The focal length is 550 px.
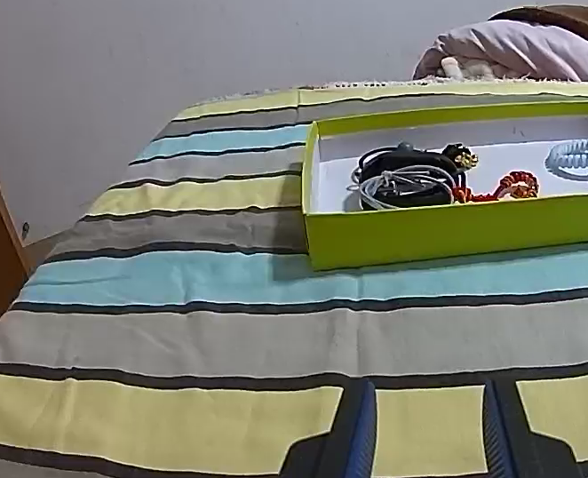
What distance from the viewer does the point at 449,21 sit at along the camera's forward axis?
1.486 metres

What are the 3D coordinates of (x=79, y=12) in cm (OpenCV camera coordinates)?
(-53.4, -52.1, 115.1)

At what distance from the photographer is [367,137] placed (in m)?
0.408

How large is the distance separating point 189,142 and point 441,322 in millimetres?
328

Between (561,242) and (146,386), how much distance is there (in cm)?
23.1

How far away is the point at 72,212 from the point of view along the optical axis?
4.492 ft

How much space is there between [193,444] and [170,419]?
0.018 m

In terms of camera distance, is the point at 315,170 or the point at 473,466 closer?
the point at 473,466

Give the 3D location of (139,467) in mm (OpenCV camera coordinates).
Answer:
(-67, 90, 203)

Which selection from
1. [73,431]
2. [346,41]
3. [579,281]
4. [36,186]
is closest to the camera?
[73,431]

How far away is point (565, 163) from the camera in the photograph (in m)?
0.340

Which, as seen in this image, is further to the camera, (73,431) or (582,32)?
(582,32)

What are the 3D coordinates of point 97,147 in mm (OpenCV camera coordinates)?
(-510, -229, 1319)

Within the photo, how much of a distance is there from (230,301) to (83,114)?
1154 mm

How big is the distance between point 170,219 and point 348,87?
279 mm

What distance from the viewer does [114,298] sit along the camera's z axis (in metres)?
0.306

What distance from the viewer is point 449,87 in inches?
20.57

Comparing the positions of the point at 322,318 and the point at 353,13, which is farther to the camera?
the point at 353,13

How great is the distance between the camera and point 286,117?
517 millimetres

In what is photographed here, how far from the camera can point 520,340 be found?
0.747 ft

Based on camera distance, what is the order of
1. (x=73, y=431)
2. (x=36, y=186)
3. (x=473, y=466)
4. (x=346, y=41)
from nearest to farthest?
(x=473, y=466), (x=73, y=431), (x=36, y=186), (x=346, y=41)

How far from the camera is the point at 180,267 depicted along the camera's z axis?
1.048 feet

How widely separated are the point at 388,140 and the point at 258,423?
0.258 meters
